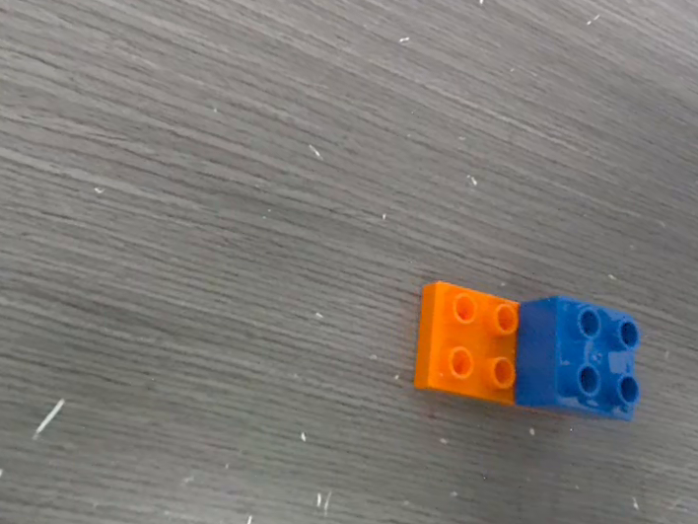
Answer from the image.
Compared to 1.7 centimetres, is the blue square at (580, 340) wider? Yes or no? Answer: Yes
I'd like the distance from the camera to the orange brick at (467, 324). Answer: It's 21.5 centimetres away.
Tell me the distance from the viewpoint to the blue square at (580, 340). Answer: Somewhere near 20.5 centimetres.
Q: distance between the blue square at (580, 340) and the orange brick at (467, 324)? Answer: Around 3.4 centimetres, point to point.
